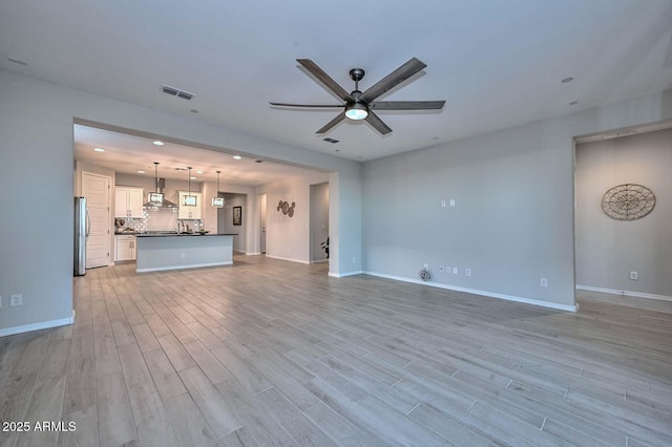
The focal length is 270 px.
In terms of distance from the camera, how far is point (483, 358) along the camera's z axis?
246 cm

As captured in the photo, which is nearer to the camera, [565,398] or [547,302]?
[565,398]

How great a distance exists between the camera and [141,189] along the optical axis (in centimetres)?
857

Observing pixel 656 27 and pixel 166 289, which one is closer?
pixel 656 27

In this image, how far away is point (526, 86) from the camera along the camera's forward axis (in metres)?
3.05

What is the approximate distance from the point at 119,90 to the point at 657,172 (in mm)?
7806

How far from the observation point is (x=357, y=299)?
14.3 ft

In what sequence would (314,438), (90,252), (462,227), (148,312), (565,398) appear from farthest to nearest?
(90,252)
(462,227)
(148,312)
(565,398)
(314,438)

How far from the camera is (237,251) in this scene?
11562 mm

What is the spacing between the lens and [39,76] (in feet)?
9.52

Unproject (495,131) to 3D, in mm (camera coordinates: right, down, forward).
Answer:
(2662, -1538, 4535)

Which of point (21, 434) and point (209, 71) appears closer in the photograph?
point (21, 434)

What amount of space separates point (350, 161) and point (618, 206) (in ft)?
16.5

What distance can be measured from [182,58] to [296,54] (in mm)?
1099

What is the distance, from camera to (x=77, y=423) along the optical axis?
162 cm

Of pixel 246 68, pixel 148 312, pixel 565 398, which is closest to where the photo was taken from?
pixel 565 398

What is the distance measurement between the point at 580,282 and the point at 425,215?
305cm

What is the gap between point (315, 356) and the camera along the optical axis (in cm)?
248

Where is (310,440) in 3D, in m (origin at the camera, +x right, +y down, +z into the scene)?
(-0.14, 1.21, 1.51)

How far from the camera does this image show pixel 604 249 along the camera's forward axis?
4.80m

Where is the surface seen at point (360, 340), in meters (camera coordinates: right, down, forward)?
(0.26, 1.22, 2.82)

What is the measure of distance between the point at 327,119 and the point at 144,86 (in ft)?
7.23

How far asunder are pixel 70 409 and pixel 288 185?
25.8ft
